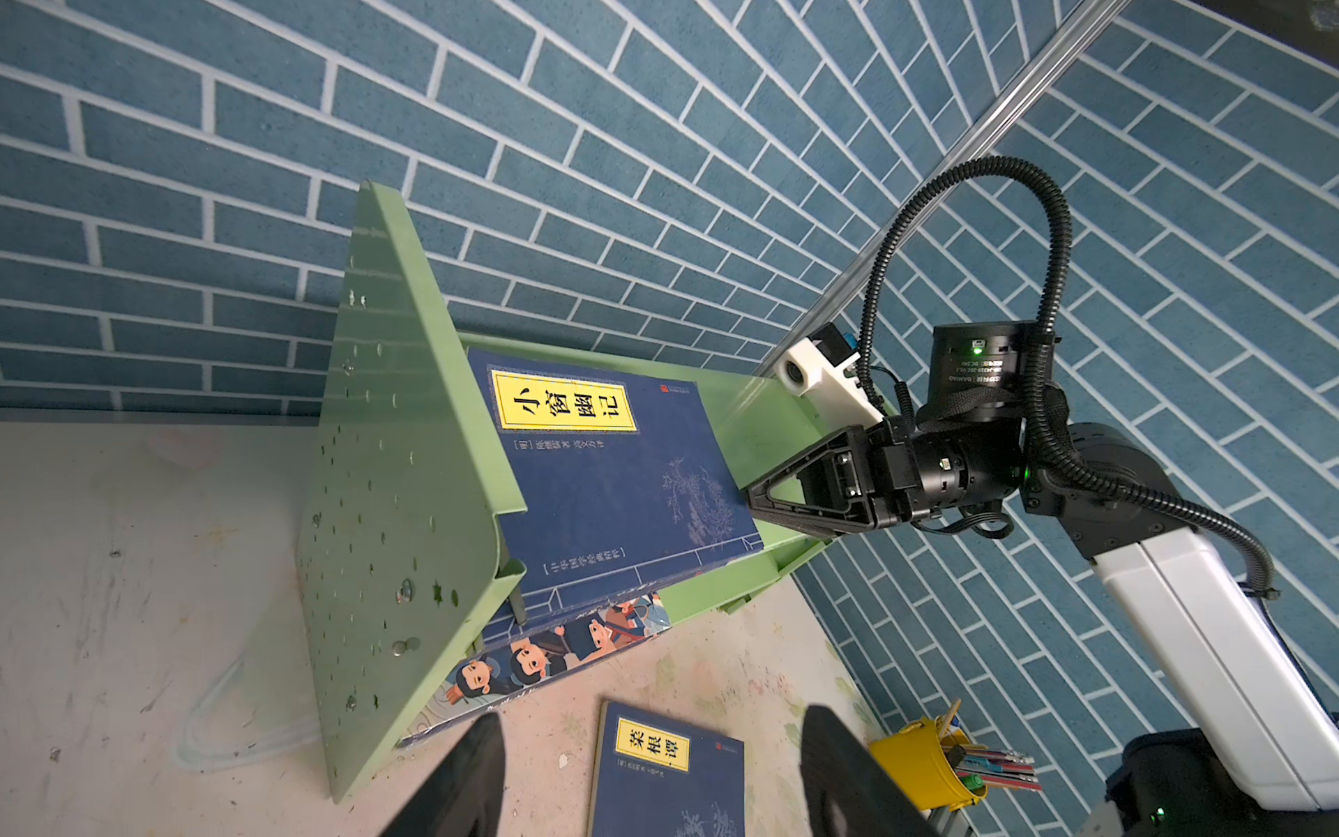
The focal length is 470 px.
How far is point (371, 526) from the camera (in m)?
0.248
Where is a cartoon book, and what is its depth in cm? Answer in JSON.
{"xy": [495, 675], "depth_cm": 32.5}
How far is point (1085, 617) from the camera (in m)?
0.638
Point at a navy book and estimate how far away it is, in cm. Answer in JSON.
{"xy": [667, 786], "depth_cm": 49.7}
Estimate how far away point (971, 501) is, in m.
0.307
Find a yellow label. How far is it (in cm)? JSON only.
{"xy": [541, 402], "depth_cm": 25.7}
